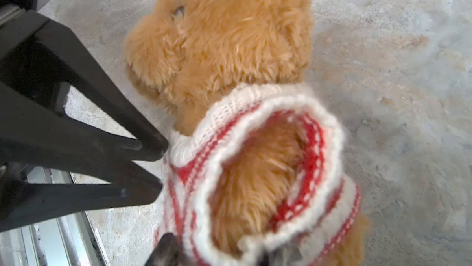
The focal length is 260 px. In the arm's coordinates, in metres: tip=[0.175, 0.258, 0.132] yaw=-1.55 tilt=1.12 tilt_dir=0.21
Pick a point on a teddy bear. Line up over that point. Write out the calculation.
Teddy bear: pixel (259, 190)
Spot straight below the gripper: (212, 248)
Offset right in the picture ~ 0.020 m
Offset up in the picture ~ 0.015 m
Picture right, in the arm's axes = (cos(yaw), sin(yaw)) = (cos(-1.55), sin(-1.55)) = (0.021, -1.000)
Picture up, in the arm's axes = (-sin(yaw), cos(yaw)) = (1.000, 0.021)
Move = offset right * picture right + offset up * picture up = 0.020 * (0.021, -1.000) + 0.015 * (1.000, 0.021) = (0.015, -0.020) m
New position = tip + move = (0.175, 0.258) + (0.015, -0.020) = (0.190, 0.238) m
Distance to move = sqrt(0.015**2 + (-0.020)**2) = 0.025 m
Lined up already (within 0.02 m)? 0.025 >= 0.02, so no
